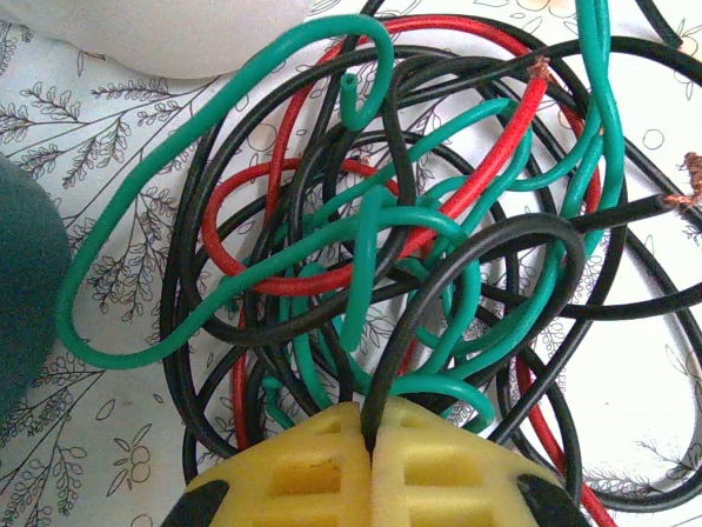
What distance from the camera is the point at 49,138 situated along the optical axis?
142 mm

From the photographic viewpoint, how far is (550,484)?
61 mm

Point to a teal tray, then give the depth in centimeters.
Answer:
[13, 282], 10.0 centimeters

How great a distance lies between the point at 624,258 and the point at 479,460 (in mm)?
79

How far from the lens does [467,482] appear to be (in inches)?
2.71

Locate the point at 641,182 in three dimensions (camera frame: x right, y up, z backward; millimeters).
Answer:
(79, 22, -121)

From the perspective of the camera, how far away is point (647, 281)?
11.6cm

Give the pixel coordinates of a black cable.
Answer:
(389,353)

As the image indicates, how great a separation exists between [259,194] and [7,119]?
8.7cm

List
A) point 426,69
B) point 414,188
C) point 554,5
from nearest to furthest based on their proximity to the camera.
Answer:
point 414,188 < point 426,69 < point 554,5

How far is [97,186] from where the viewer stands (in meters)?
0.137

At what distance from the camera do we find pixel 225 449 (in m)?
0.105

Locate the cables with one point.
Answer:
(419,247)

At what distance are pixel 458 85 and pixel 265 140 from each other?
5.7 cm

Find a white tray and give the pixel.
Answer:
(184, 18)

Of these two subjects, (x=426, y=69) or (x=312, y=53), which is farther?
(x=312, y=53)

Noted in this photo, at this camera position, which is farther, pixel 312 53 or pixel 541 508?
pixel 312 53

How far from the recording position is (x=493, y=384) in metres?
0.114

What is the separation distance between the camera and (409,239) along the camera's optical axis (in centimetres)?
8.4

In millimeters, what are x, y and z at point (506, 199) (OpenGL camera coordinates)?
(42, 18, -124)
